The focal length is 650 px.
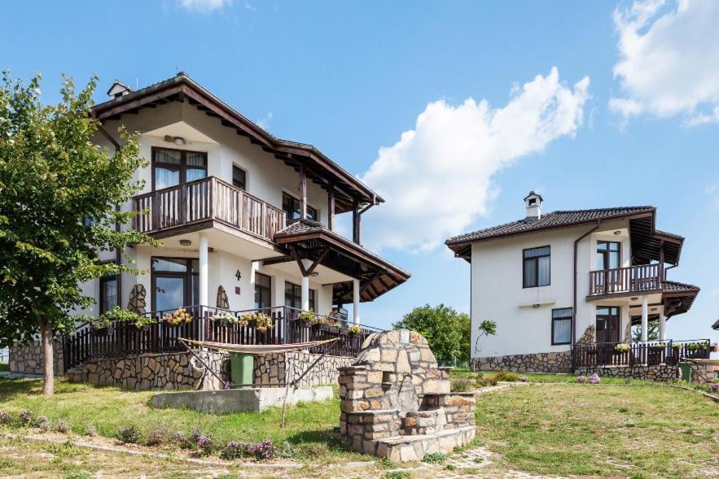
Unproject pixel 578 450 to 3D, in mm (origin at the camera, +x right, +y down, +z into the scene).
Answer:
(3477, 3348, 10375)

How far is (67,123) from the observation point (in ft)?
48.0

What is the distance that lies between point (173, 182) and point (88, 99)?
358 cm

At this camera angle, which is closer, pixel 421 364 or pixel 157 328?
pixel 421 364

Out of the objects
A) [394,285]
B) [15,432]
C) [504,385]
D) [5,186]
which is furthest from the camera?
[394,285]

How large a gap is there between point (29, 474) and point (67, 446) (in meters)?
1.46

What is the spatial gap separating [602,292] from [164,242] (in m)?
17.2

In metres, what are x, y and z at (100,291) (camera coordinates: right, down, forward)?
(-7.20, 1.45, 18.17)

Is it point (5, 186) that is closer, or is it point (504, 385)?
point (5, 186)

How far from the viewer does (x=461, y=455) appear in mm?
10078

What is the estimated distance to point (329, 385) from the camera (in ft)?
55.3

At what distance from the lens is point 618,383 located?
769 inches

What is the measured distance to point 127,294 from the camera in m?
17.4

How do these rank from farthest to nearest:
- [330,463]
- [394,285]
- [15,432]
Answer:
1. [394,285]
2. [15,432]
3. [330,463]

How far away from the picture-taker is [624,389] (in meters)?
17.5

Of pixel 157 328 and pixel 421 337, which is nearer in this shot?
pixel 421 337

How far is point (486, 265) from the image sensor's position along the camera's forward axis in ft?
95.1

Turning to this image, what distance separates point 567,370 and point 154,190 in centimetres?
1730

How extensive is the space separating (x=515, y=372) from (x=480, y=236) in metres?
5.96

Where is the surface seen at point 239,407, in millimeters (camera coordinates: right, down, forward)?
(-2165, 3049, 11820)

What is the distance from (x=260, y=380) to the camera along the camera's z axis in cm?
1540

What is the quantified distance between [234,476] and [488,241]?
2214 centimetres

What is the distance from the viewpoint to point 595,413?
13273mm
